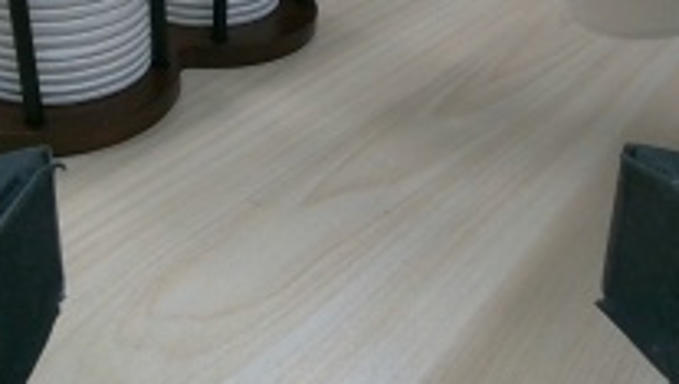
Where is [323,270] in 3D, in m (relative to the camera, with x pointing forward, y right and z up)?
(0.225, -0.006, -0.024)

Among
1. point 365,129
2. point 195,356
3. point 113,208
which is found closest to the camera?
point 195,356

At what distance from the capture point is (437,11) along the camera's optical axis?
41.2 centimetres

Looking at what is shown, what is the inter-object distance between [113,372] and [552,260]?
14.2cm

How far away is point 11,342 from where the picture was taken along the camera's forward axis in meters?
0.073

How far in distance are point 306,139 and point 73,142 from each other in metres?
0.090

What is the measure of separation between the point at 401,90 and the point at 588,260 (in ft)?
0.397

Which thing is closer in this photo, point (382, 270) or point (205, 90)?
point (382, 270)

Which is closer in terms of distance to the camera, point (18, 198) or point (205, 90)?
point (18, 198)

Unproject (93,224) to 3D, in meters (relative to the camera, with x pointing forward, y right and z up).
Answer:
(0.230, -0.081, -0.011)

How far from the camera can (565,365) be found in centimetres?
20.5

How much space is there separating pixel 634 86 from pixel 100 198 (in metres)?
0.258

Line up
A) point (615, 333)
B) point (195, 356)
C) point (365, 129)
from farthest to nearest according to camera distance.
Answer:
point (365, 129)
point (615, 333)
point (195, 356)

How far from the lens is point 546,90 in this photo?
342mm

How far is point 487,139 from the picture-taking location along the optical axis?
11.78 inches

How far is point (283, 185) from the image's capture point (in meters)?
0.259

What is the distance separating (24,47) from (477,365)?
0.581ft

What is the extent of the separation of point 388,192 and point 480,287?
0.172ft

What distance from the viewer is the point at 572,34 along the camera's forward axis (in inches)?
15.84

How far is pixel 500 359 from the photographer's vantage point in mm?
205

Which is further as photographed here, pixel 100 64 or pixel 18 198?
pixel 100 64

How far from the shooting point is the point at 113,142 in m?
0.267

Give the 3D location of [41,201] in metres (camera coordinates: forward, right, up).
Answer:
(0.078, -0.034, -0.001)
